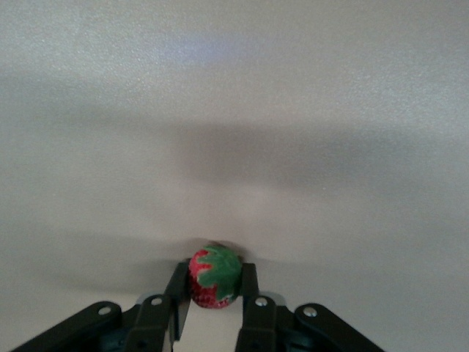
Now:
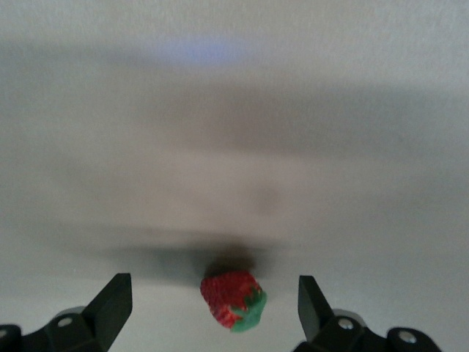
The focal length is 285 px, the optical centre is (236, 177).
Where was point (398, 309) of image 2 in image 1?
out of view
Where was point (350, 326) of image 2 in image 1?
on the gripper
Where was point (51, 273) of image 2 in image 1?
out of view
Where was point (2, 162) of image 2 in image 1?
out of view
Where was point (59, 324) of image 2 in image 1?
on the gripper
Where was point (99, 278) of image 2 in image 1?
out of view
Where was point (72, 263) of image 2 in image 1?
out of view
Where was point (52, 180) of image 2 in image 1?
out of view
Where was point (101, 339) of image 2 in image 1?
on the gripper
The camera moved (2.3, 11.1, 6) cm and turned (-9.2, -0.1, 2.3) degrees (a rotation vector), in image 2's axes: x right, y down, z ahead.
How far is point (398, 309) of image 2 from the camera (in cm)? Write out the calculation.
Same point in image 1: out of view, so can't triangulate
Depth ~ 18.6 cm
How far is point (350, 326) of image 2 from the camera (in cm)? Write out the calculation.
Same point in image 1: it moves with the camera, so can't triangulate
Depth ~ 10.1 cm
